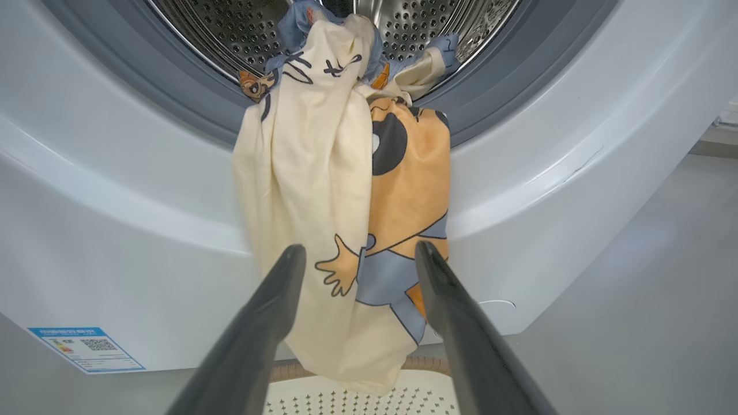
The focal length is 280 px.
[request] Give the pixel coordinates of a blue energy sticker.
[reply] column 87, row 348
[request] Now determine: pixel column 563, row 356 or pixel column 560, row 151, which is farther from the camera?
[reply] Pixel column 563, row 356.
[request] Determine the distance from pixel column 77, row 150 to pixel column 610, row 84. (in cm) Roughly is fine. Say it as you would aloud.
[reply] Thirty-four centimetres.
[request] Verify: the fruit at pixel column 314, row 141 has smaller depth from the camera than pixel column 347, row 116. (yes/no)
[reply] Not found.
